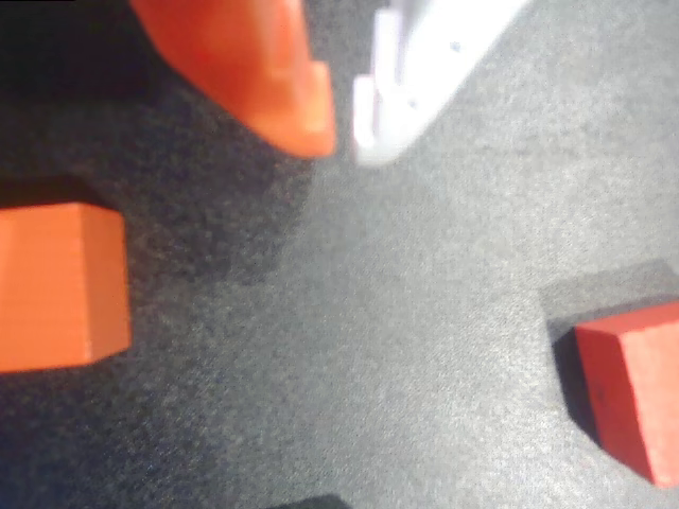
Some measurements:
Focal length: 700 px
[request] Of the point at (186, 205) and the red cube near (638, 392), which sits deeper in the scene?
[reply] point at (186, 205)
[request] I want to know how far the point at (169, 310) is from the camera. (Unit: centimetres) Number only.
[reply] 15.4
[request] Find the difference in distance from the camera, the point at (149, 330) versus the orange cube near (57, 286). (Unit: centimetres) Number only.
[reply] 2.8
